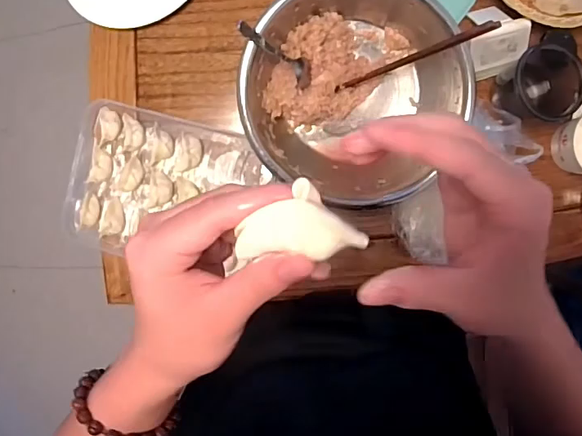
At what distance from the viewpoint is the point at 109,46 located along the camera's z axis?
67.5 cm

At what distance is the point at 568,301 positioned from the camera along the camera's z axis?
121.8 centimetres

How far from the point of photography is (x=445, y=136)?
0.672 ft

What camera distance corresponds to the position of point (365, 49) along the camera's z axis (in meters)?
0.649

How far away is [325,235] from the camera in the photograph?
0.214m

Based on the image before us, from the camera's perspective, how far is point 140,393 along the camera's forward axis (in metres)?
0.278

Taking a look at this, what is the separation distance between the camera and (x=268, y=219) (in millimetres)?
215

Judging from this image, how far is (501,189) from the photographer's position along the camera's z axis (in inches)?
8.27
